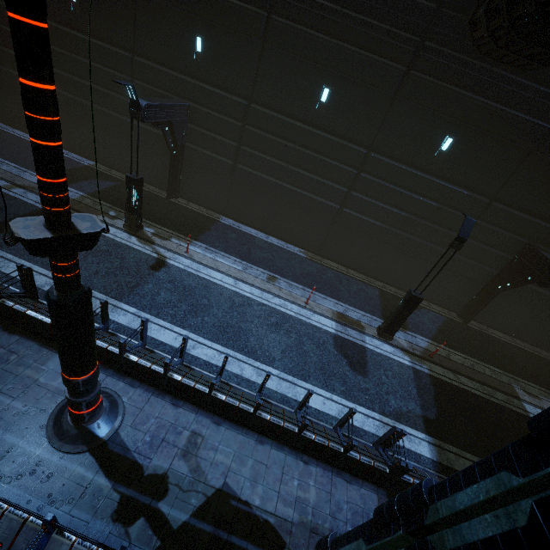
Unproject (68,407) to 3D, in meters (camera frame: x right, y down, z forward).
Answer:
(-4.57, 2.94, 6.09)

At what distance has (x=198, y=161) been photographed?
581 inches

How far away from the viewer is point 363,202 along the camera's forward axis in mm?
13766

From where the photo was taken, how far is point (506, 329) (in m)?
15.6

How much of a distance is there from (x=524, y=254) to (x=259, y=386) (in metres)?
13.6

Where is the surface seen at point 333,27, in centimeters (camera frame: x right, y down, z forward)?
(229, -963, 1072)

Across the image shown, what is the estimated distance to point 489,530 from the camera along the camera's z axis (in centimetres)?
272

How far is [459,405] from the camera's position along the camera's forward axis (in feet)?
33.5

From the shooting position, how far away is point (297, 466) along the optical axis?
685 centimetres

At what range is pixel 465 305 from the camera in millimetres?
15164

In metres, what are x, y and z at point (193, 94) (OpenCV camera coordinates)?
(-3.88, -8.60, 13.13)

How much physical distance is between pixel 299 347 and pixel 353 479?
160 inches

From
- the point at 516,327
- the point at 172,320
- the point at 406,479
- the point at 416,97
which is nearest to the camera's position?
the point at 406,479

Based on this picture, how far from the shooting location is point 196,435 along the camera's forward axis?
21.9ft

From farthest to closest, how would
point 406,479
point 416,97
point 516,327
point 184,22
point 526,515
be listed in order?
point 516,327 > point 184,22 > point 416,97 > point 406,479 > point 526,515

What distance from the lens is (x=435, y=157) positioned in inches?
483

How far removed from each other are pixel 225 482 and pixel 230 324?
15.3 feet

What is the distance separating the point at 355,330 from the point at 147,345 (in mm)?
8070

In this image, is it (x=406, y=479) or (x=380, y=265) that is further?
(x=380, y=265)

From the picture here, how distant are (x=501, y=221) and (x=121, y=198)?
18.4 m

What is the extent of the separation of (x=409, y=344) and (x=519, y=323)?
27.2 feet

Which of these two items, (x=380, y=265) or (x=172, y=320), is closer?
(x=172, y=320)

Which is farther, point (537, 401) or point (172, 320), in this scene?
point (537, 401)
